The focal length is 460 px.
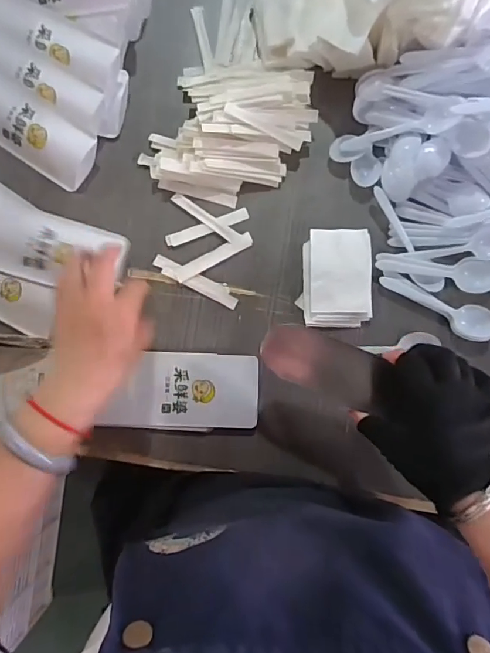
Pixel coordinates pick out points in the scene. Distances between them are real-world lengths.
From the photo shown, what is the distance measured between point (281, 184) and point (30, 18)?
12.60 inches

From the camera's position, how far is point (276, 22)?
0.508 meters

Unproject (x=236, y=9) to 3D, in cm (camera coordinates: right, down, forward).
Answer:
(-1.0, -37.3, 53.8)

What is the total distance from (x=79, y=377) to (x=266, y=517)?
0.592 feet

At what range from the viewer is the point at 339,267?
0.506m

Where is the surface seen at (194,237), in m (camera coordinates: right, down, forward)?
(-0.057, -0.101, 0.518)

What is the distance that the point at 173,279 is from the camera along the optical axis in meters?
0.512

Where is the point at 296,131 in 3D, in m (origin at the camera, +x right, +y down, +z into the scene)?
(0.058, -0.218, 0.511)

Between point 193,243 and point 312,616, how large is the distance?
379mm

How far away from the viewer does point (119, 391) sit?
0.497 m

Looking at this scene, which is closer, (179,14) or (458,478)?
(458,478)

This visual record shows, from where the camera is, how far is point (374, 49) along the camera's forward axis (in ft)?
1.666

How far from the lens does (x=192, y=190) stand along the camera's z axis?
0.522 metres

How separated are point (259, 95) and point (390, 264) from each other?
23.3 cm

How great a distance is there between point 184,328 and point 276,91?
280 millimetres

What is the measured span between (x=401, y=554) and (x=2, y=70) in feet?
1.969

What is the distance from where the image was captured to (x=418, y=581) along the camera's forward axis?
273 millimetres

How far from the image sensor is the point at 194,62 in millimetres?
532

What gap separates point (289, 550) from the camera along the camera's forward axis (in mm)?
288

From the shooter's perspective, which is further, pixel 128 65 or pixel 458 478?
pixel 128 65

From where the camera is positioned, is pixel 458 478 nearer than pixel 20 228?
Yes
